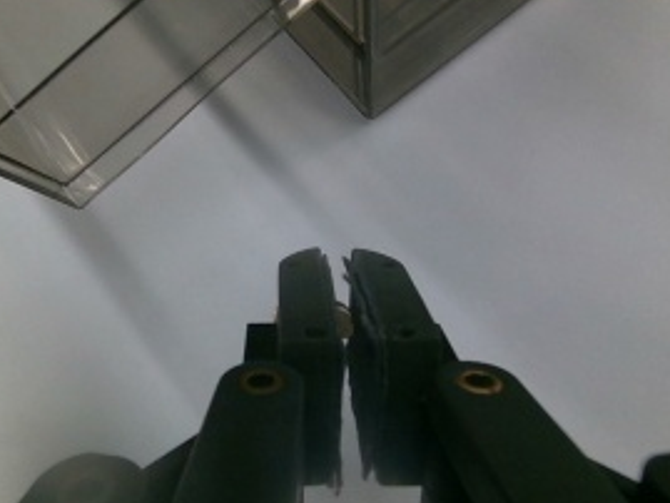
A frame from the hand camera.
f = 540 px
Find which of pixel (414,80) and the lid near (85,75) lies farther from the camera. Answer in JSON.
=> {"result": "pixel (414,80)"}
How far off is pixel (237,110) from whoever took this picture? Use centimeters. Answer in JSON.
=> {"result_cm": 19.2}
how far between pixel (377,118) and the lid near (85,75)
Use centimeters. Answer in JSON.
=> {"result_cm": 10.8}
